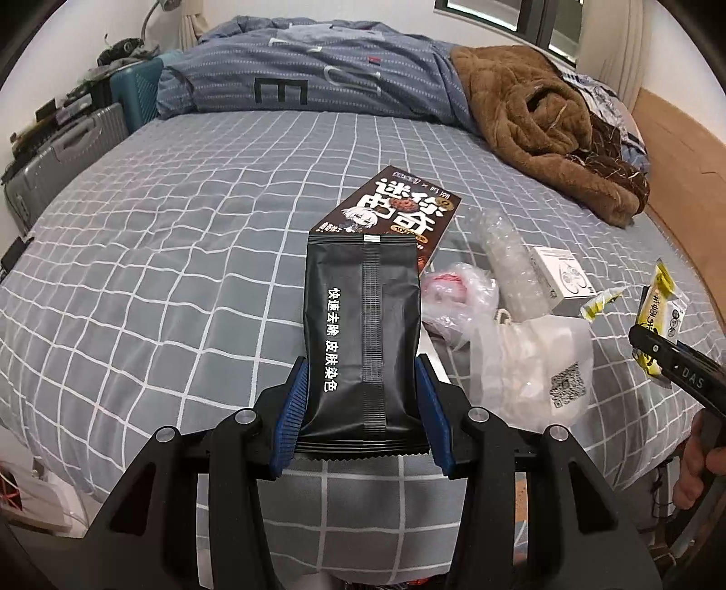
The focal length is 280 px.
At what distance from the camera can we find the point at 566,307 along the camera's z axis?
0.229 metres

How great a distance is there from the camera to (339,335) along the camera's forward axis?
126mm

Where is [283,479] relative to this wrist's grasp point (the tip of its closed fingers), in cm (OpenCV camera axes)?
(-4.5, 7.1, 0.4)

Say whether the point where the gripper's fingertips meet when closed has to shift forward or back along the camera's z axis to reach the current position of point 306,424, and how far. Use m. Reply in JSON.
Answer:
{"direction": "back", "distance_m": 0.024}

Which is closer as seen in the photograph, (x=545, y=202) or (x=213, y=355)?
(x=213, y=355)

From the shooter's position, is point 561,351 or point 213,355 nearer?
point 561,351

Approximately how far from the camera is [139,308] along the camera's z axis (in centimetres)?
19.1

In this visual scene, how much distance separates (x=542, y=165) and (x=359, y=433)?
0.694 metres

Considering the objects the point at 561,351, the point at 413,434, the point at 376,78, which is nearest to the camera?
the point at 413,434

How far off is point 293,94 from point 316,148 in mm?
336

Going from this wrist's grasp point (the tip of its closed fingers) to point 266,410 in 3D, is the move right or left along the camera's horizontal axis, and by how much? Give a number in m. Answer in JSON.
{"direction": "left", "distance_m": 0.029}

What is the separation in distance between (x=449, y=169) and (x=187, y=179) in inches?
17.62

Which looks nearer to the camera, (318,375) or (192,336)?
(318,375)

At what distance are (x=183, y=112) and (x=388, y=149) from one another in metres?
0.699

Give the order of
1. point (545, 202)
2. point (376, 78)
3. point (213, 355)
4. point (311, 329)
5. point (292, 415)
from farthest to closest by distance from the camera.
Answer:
point (376, 78) → point (545, 202) → point (213, 355) → point (311, 329) → point (292, 415)

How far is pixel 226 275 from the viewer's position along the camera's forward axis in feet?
0.737

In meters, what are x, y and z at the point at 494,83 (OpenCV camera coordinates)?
(0.366, -0.585, 0.527)

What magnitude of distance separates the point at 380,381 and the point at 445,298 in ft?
0.317

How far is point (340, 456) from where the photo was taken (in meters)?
0.102

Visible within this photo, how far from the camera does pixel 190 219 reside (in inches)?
10.85

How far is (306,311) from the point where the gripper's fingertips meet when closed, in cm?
3.8

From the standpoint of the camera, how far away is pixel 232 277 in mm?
224

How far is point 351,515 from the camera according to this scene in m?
0.129

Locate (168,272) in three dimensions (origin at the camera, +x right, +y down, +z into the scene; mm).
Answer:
(-184, -25, 220)

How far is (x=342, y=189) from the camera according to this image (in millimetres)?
343

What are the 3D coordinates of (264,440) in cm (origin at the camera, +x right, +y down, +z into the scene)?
(-2.6, 3.9, 6.6)

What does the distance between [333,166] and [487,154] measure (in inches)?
17.23
